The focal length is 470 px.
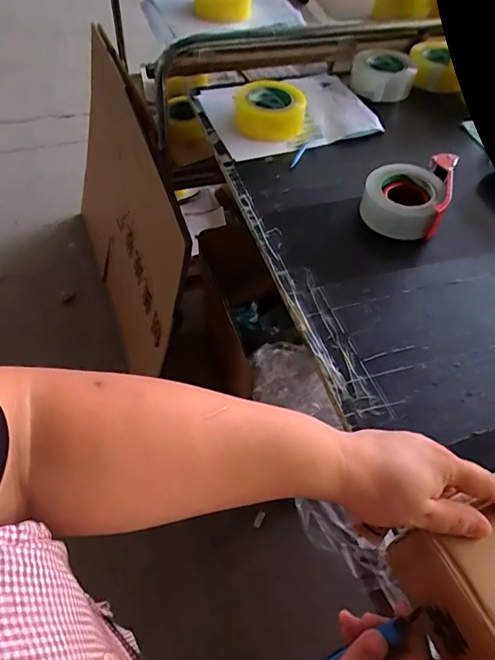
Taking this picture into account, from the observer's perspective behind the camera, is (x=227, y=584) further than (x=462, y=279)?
Yes

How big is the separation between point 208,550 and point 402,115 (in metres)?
1.083

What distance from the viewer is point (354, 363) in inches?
22.06

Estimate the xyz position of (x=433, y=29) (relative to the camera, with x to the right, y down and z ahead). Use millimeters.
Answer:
(416, -670, 1044)

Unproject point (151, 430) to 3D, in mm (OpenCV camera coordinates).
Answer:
(-57, 60, 279)

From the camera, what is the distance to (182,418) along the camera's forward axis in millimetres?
291

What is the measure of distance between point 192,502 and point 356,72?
0.939m

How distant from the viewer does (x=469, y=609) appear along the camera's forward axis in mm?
326

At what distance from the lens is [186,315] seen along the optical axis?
1498 millimetres

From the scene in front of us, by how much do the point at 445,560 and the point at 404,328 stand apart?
310 millimetres

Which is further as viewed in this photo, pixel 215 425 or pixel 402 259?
pixel 402 259

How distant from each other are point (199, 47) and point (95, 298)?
3.157 ft

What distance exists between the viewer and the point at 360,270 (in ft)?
2.134

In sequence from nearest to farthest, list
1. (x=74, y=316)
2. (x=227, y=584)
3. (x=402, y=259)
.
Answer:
(x=402, y=259), (x=227, y=584), (x=74, y=316)

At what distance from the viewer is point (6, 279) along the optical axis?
1.601 m

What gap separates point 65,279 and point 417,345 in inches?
53.88

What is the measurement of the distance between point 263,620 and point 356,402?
0.800 metres

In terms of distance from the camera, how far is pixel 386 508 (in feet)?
1.048

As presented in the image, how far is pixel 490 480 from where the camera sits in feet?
1.114

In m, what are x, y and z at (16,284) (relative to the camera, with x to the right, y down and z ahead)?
(-0.790, -0.157, 1.604)

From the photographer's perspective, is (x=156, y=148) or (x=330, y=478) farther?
(x=156, y=148)

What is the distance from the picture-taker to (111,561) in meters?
1.088

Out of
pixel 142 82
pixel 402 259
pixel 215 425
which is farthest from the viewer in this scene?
pixel 142 82
